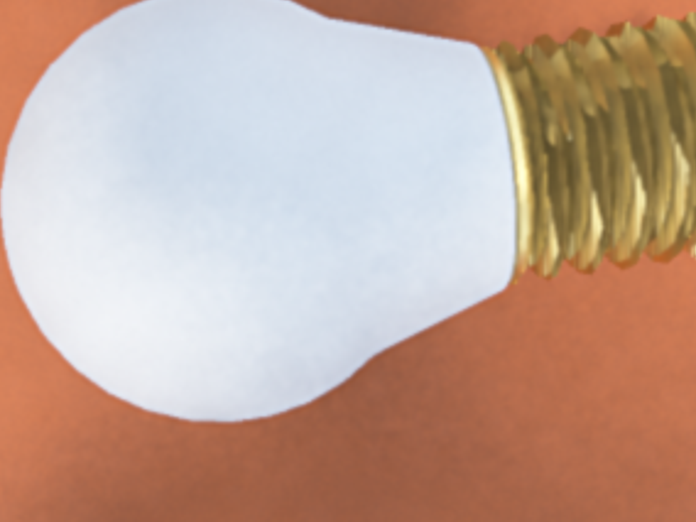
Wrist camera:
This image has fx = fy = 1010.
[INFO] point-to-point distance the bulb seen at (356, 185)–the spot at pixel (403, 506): 60 mm.
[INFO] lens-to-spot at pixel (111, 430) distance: 132 mm.
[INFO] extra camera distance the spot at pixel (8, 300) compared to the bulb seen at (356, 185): 38 mm.
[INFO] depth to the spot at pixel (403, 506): 136 mm.
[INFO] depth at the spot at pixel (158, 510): 133 mm.
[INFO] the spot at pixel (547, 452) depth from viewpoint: 137 mm.
